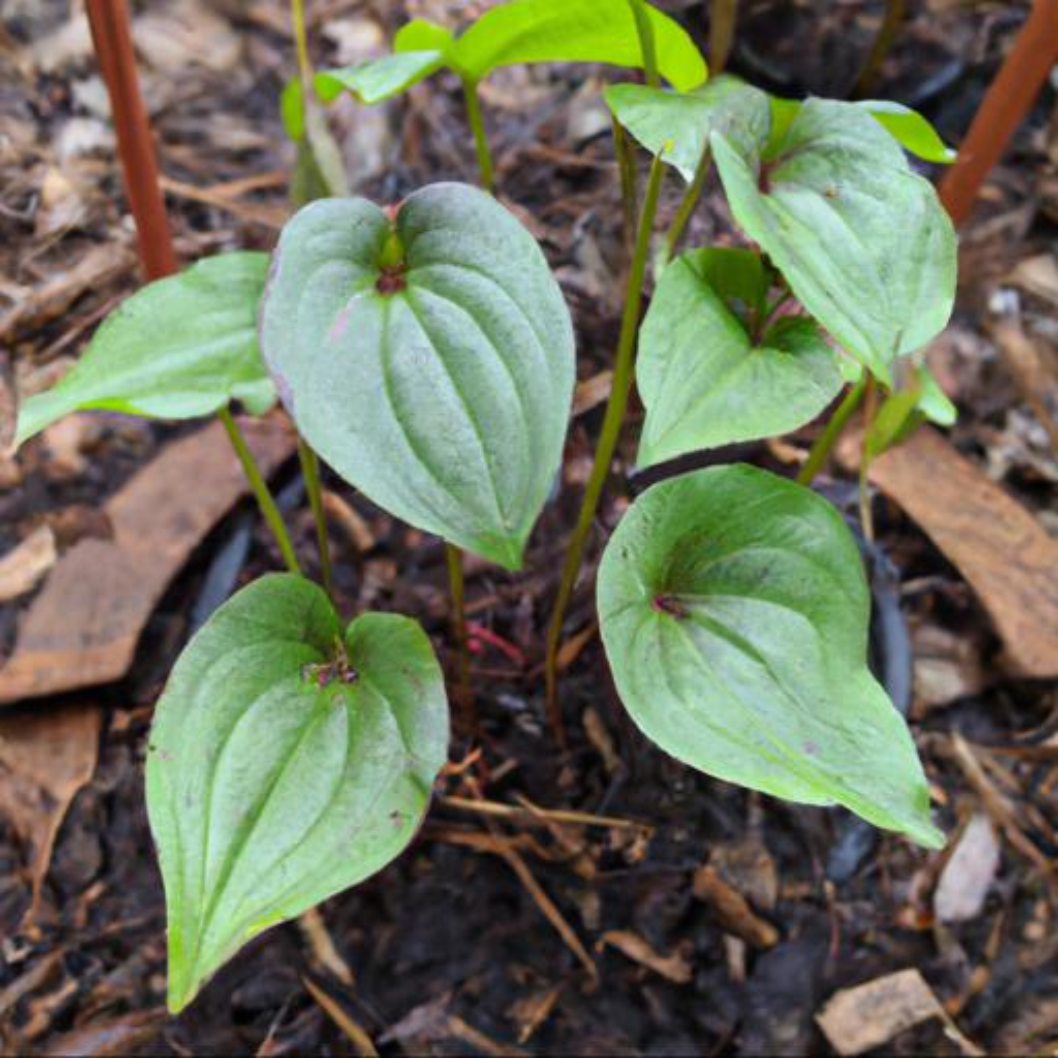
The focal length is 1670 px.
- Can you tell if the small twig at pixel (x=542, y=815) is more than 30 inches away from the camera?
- no
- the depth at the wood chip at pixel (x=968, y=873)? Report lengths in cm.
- 34.5 centimeters
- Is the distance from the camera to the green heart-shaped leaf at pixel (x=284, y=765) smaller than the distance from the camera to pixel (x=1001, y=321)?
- yes
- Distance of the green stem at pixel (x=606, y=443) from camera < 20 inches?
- yes
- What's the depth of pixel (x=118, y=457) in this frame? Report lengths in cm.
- 39.0 centimeters
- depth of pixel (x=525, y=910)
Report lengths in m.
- 0.331 meters
